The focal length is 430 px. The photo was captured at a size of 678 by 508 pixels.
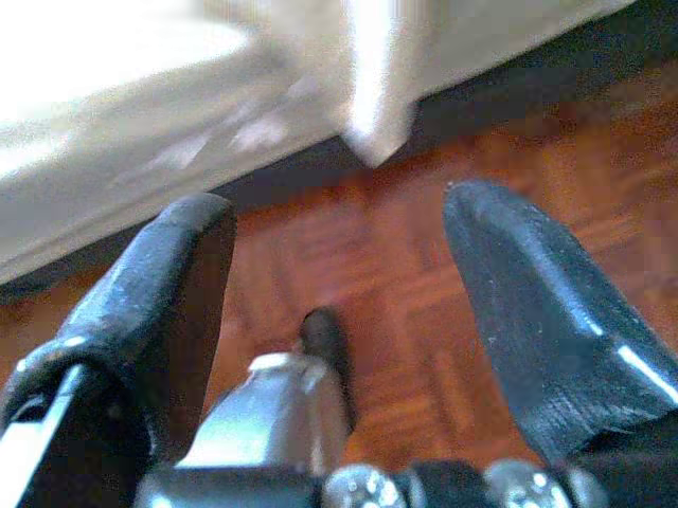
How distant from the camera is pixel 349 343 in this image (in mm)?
670

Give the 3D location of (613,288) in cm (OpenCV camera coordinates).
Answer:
(4.0, 0.6, 6.0)

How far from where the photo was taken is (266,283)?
2.209 feet

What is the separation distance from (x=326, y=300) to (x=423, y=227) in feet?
0.61

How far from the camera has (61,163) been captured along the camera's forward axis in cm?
30.8

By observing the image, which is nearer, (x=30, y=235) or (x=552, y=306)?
(x=552, y=306)

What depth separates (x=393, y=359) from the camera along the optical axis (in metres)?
0.66

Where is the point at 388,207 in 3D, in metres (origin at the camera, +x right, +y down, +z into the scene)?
(0.076, -0.061, 0.648)

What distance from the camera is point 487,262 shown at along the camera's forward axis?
0.258ft

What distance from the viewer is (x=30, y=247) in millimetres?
436

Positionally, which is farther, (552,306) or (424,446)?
(424,446)

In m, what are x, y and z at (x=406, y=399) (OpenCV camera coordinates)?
(0.106, 0.237, 0.660)

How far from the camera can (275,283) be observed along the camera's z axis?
0.67 meters

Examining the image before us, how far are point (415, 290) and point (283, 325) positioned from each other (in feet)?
0.71

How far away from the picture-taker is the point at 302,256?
26.17 inches

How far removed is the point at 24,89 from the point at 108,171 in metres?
0.10

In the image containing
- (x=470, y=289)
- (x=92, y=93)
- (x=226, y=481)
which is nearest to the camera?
(x=226, y=481)

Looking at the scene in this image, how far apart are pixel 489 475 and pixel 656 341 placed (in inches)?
1.12

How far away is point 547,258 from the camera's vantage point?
0.208 ft

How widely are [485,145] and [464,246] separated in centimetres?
59.5

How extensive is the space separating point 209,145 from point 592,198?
0.56 m

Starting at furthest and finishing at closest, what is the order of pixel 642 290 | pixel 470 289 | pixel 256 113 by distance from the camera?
pixel 642 290
pixel 256 113
pixel 470 289

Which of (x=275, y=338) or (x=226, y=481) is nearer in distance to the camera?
(x=226, y=481)
